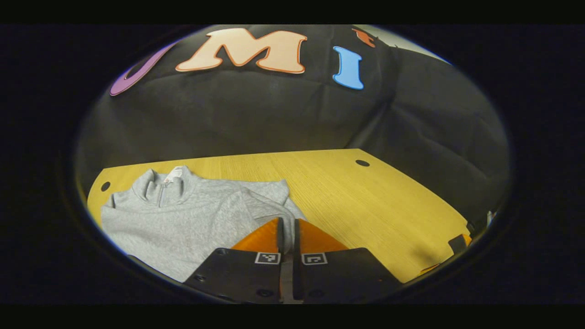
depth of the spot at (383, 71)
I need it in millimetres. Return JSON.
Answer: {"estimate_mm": 398}
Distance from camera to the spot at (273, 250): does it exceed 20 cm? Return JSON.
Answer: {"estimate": false}
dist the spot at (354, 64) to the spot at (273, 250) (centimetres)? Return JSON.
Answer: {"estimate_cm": 61.3}
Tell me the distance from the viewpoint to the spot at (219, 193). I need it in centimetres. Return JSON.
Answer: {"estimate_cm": 21.3}
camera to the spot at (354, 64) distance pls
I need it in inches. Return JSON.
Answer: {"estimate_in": 14.6}
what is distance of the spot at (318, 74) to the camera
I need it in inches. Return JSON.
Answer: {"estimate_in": 15.0}
